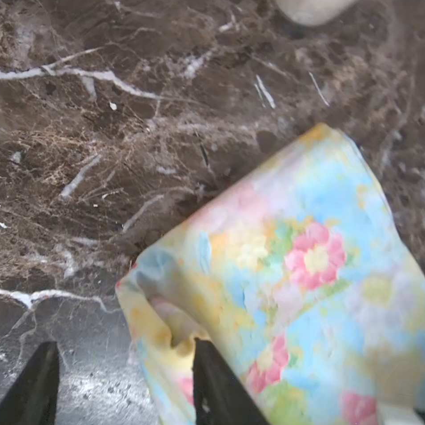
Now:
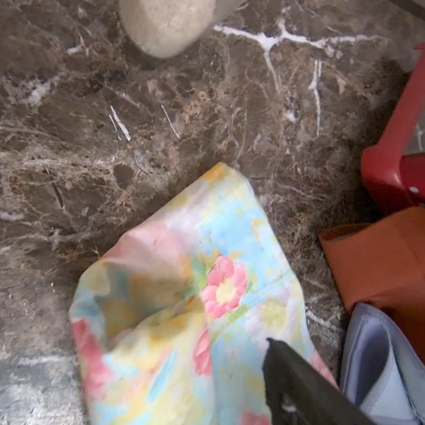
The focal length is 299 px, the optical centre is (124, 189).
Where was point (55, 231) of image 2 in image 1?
[201, 186]
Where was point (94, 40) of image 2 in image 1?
[245, 16]
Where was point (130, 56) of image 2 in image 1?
[278, 27]
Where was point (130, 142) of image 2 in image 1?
[274, 109]
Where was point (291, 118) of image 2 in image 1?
out of view
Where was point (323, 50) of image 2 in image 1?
out of view
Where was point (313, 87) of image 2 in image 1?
out of view
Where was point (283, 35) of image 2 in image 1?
out of view
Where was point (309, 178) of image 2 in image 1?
out of view
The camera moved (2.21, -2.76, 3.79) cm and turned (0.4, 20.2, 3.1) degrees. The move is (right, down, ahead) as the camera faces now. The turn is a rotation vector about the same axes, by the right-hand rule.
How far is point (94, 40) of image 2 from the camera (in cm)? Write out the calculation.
In image 1: (245, 16)
Lens distortion: small, but non-square pixels can throw off triangulation
Estimated depth ≈ 21.2 cm
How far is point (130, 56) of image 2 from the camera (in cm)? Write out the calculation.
In image 1: (278, 27)
Lens distortion: small, but non-square pixels can throw off triangulation
Estimated depth ≈ 22.2 cm
